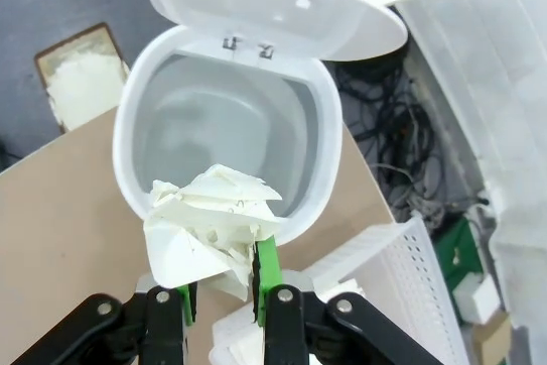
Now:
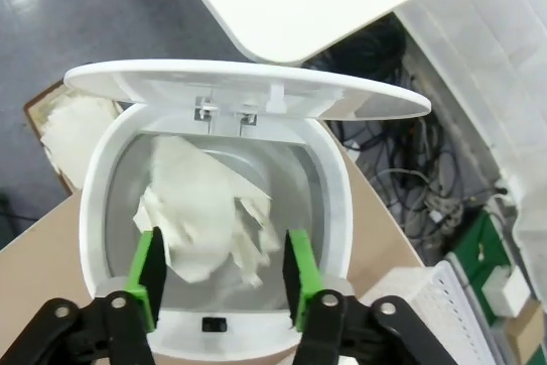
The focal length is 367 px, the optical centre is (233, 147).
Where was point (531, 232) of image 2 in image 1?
[507, 245]
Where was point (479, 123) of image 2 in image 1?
[469, 133]
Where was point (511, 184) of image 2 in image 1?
[493, 196]
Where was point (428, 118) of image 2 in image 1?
[421, 120]
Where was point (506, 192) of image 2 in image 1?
[487, 203]
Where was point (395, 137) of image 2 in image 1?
[387, 134]
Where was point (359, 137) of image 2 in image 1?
[353, 129]
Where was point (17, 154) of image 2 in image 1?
[20, 104]
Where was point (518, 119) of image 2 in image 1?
[508, 134]
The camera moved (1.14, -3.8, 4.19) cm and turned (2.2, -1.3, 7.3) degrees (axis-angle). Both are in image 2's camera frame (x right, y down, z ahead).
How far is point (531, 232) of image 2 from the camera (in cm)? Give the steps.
In image 1: (507, 245)
Lens distortion: too large to triangulate
Estimated depth ≈ 113.6 cm
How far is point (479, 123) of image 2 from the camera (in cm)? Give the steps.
In image 1: (469, 133)
Lens distortion: too large to triangulate
Estimated depth ≈ 126.8 cm
